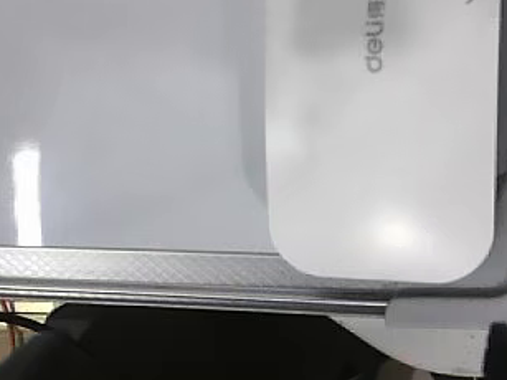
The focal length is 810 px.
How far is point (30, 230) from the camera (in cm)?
28.8
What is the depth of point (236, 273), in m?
0.264
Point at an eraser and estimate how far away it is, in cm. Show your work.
Pixel: (388, 58)
Edge pixels: (267, 62), (498, 64)
Size in the image = sqrt((498 - 267)**2 + (64 - 62)**2) = 231 px
Real size ~ 6.2 cm
Distance = focal length * real size / size in the image = 810 * 6.2 / 231 = 21.7 cm
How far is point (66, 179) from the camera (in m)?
0.282
